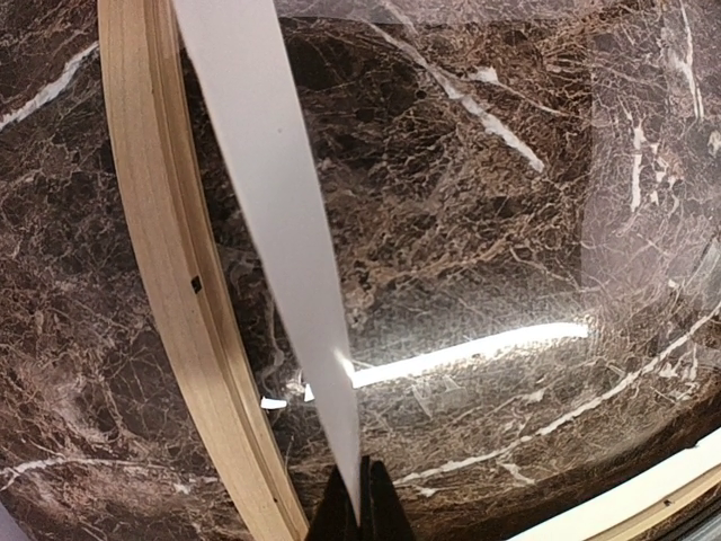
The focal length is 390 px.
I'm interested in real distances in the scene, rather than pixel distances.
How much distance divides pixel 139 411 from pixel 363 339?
0.108m

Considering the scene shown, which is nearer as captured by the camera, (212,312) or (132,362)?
(212,312)

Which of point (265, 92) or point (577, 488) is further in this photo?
point (577, 488)

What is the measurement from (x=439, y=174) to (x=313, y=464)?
135 millimetres

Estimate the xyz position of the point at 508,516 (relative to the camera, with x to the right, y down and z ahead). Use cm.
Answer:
(9.2, 14.2, 18.1)

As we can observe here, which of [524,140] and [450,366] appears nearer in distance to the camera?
[524,140]

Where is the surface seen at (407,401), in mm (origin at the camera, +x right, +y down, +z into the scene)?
(24, 54, 155)

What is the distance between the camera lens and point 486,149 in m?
0.131

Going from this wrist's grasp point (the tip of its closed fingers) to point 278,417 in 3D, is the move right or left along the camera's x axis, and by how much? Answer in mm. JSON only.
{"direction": "left", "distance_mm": 33}

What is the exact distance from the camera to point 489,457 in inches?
6.56

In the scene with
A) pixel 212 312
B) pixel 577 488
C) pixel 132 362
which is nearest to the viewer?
pixel 212 312

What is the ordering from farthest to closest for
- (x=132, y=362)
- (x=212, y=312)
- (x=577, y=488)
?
(x=577, y=488)
(x=132, y=362)
(x=212, y=312)

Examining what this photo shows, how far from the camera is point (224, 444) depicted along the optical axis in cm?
12.6

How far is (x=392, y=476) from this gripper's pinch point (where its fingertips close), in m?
0.087

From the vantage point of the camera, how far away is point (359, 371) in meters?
0.150

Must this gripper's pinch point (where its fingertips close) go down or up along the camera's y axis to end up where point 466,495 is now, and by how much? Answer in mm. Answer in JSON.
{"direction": "down", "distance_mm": 63}

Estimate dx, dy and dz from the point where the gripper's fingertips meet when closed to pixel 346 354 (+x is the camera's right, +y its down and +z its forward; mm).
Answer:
(-4, -22, 55)

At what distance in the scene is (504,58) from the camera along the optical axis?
0.401 ft

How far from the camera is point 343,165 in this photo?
130mm

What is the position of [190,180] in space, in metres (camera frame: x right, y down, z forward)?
(-0.049, -0.028, 0.109)

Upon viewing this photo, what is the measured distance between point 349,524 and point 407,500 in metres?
0.124

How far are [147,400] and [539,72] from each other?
0.213m

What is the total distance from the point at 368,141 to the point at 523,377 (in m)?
0.119

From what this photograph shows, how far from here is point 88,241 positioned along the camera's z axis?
0.131m

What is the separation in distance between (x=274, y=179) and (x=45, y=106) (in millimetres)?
108

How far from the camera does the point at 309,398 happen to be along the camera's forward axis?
152 mm

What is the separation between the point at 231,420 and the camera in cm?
12.4
